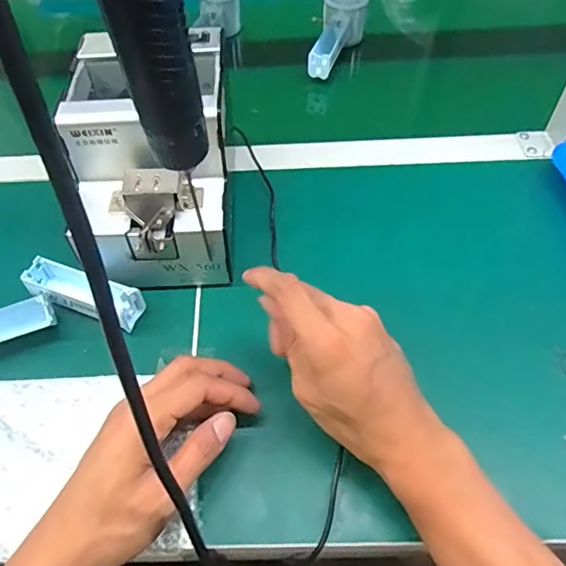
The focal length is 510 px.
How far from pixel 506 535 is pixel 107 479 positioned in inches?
8.92

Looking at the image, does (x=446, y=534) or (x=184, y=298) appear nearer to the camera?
(x=446, y=534)

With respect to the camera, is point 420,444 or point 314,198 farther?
point 314,198

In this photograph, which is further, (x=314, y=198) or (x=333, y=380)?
(x=314, y=198)

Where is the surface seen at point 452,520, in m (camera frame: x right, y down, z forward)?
(0.094, 0.132, 0.308)

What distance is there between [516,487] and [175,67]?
0.341 metres

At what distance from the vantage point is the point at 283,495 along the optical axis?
0.354 meters

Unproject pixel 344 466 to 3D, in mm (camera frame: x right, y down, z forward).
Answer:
(40, 121, 355)

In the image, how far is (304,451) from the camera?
1.202ft

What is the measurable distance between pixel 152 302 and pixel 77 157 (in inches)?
5.32

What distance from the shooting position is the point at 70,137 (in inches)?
14.51

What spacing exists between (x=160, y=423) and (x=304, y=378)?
0.092m

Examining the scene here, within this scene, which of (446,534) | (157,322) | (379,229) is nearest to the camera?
(446,534)

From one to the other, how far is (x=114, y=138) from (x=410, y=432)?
0.946 ft

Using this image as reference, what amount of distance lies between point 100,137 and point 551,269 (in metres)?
0.391

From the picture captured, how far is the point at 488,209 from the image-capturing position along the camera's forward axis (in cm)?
50.3

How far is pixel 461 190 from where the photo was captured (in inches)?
20.35

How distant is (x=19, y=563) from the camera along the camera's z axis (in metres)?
0.297

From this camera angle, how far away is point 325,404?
320 millimetres

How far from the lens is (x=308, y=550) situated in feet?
1.115

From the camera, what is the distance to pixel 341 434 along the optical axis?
322 millimetres

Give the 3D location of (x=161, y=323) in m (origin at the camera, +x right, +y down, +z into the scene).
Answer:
(-0.105, 0.034, 0.441)

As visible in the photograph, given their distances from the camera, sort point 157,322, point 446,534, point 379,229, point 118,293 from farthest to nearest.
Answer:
point 379,229 → point 157,322 → point 118,293 → point 446,534
